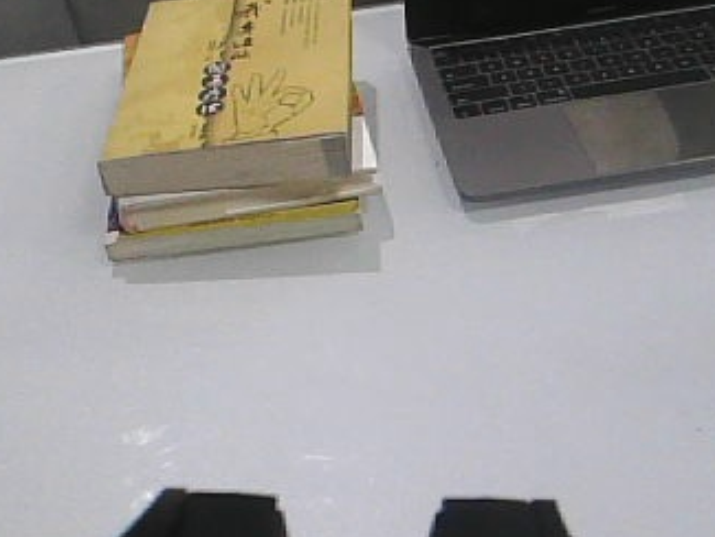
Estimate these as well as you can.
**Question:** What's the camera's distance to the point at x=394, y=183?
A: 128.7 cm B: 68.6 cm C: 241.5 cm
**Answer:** B

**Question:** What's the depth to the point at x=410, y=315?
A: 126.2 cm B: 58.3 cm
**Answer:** B

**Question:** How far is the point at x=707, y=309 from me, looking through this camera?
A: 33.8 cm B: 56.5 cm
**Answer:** B

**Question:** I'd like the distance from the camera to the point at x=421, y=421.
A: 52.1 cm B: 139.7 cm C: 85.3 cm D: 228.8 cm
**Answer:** A

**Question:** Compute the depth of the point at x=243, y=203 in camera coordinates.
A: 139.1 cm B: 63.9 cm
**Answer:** B

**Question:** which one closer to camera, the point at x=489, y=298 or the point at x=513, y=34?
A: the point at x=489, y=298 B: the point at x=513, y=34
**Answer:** A

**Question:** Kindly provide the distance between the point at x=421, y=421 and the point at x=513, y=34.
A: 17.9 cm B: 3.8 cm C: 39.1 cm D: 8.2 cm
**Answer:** C

